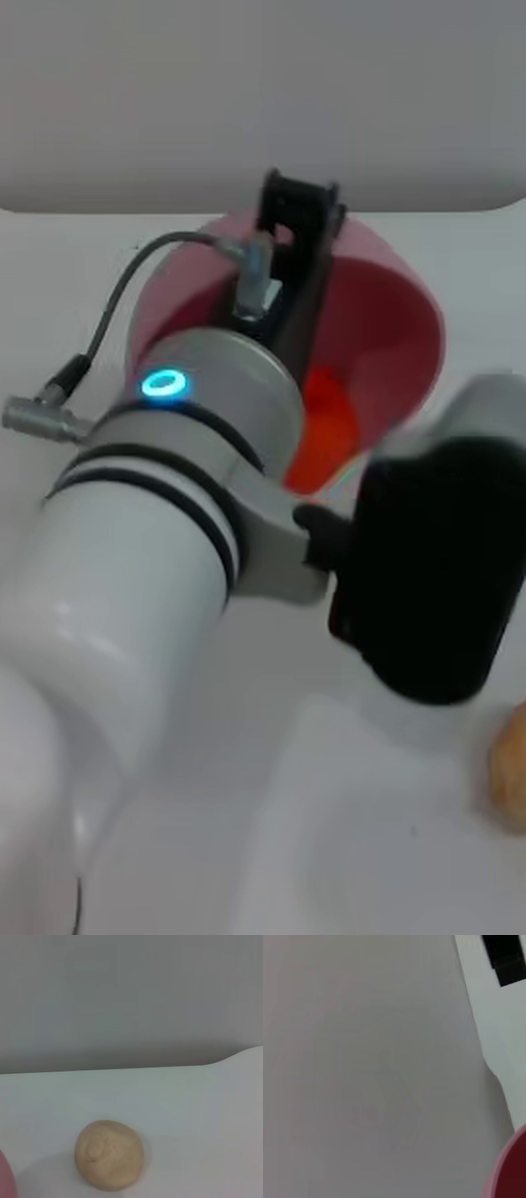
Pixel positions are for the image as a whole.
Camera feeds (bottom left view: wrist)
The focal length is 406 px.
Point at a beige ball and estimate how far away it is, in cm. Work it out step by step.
Position in the image: (109, 1155)
Endpoints: (74, 1155), (144, 1155)
Span in pixels = 144 - 74 = 70 px
Real span ≈ 6.2 cm
Depth = focal length × real span / span in pixels = 406 × 6.2 / 70 = 36.0 cm
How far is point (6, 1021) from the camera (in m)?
0.510
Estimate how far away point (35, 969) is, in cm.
44.1
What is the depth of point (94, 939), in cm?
39.2
